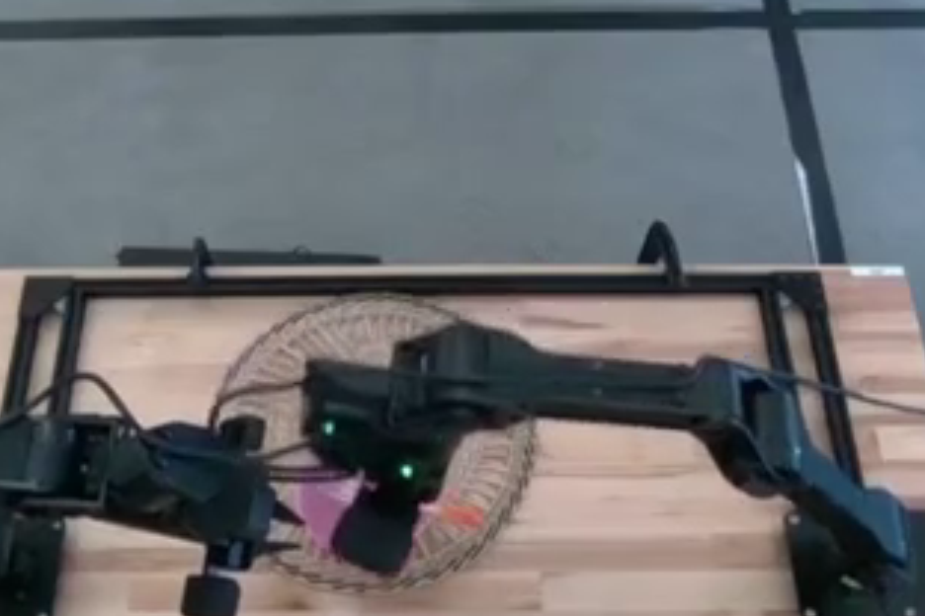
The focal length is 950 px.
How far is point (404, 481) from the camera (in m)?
0.787
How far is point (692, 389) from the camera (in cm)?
68.1
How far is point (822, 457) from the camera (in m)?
0.804
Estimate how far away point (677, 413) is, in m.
0.679
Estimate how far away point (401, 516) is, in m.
0.807
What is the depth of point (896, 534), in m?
0.899
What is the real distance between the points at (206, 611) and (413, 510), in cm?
19.1
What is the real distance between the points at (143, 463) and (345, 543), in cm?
17.6
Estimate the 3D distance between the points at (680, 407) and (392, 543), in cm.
25.6
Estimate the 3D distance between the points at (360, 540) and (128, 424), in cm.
20.5
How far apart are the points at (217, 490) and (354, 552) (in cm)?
12.1
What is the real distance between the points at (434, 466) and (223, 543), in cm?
19.2
